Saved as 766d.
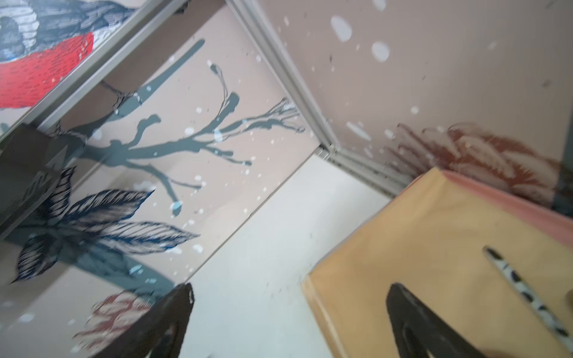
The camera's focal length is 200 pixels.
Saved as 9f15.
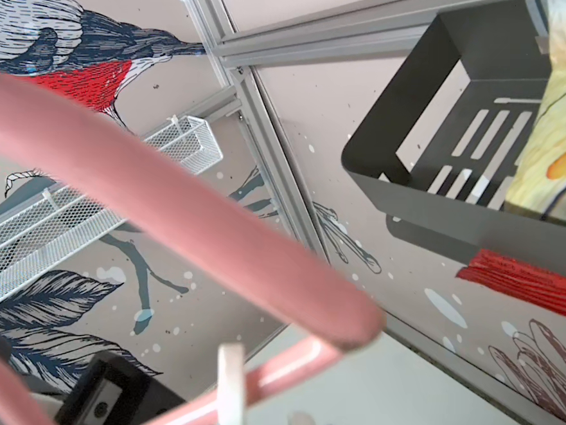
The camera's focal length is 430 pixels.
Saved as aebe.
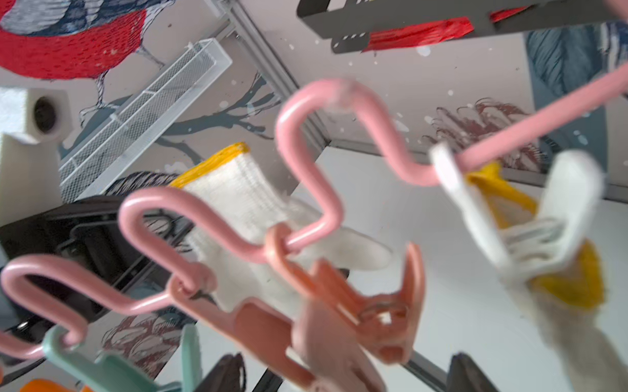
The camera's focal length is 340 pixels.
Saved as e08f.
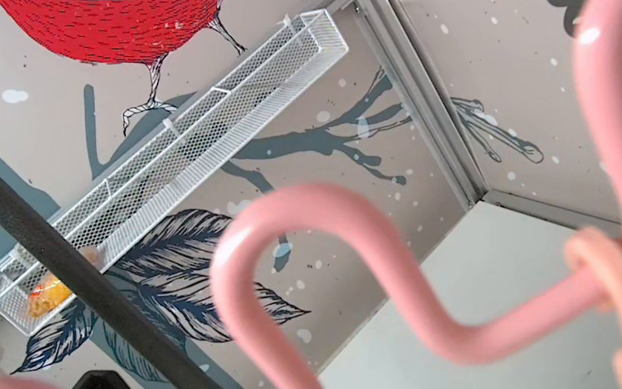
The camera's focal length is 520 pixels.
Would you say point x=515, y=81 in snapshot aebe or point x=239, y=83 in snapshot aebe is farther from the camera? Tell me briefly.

point x=239, y=83 in snapshot aebe

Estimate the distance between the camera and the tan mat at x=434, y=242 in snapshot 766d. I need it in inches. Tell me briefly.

Roughly 9.7 in.

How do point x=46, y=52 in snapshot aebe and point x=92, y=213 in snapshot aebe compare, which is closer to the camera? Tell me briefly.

Point x=92, y=213 in snapshot aebe.

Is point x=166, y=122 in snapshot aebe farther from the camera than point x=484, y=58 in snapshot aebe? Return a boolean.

True

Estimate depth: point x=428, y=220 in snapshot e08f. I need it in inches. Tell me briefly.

It's roughly 32.6 in from the lens.

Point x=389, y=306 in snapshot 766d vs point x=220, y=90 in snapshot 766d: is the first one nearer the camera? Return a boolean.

True

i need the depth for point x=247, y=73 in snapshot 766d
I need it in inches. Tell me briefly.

It's 18.8 in away.

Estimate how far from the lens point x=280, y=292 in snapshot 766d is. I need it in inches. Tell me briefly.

Looks like 13.7 in.

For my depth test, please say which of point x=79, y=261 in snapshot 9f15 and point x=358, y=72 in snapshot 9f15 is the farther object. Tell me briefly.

My answer is point x=79, y=261 in snapshot 9f15.

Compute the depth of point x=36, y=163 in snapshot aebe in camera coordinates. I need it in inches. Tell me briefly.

It's roughly 8.9 in from the lens.

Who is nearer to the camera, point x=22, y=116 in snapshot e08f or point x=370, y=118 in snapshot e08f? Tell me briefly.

Point x=22, y=116 in snapshot e08f is nearer the lens.

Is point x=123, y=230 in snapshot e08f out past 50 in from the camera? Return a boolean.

False

